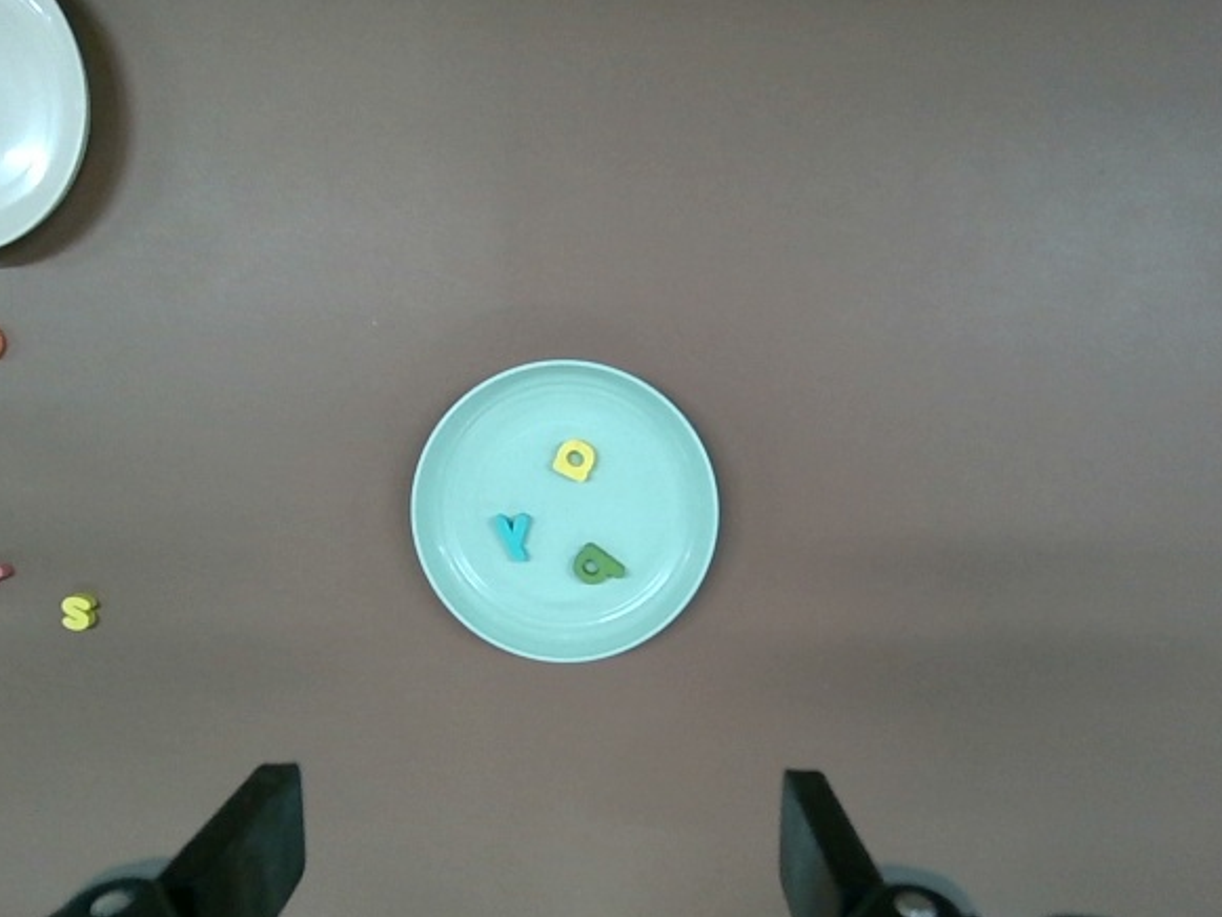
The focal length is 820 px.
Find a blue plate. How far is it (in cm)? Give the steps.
Location: (520, 581)
Edges: (456, 403), (672, 618)
Size in the image = √((672 - 456)² + (618 - 403)²) = 305 px
Actual size ≈ 19.9 cm
Distance from the camera = focal length × actual size / size in the image = 820 × 19.9 / 305 = 53.5 cm
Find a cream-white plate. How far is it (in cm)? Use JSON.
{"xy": [5, 83], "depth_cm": 51.3}
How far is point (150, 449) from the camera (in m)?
0.555
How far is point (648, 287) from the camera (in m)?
0.527
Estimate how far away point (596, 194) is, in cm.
51.9
